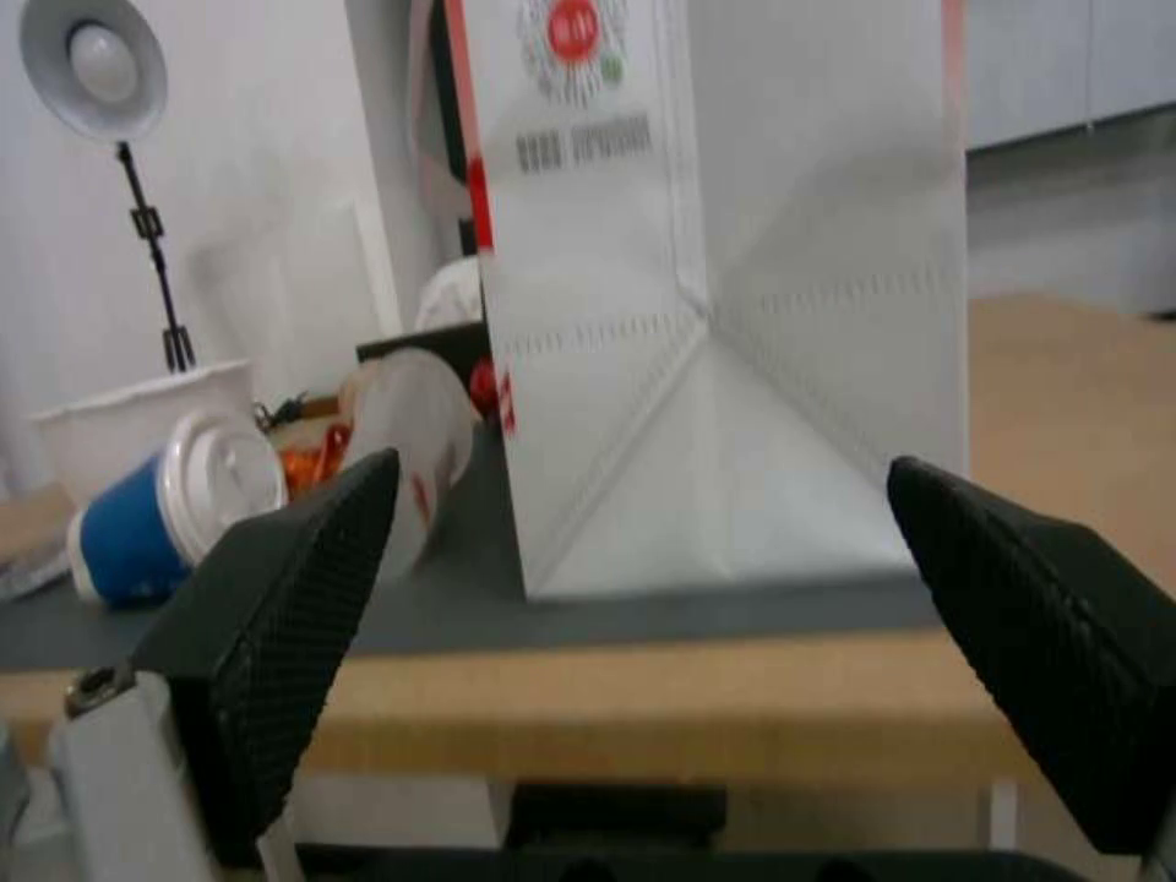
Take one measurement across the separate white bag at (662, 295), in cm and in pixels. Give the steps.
Real size: about 18.9 cm
Edge pixels: (487, 299), (964, 289)
Size in the image = sqrt((964 - 487)^2 + (299 - 289)^2) = 477 px
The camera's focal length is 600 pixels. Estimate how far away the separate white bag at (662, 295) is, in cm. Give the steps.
Distance = focal length * real size / size in the image = 600 * 18.9 / 477 = 23.8 cm
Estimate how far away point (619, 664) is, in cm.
22.2
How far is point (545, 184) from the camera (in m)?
0.247
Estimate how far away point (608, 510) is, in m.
0.266
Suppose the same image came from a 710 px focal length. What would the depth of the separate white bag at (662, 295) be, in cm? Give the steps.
Distance = focal length * real size / size in the image = 710 * 18.9 / 477 = 28.1 cm
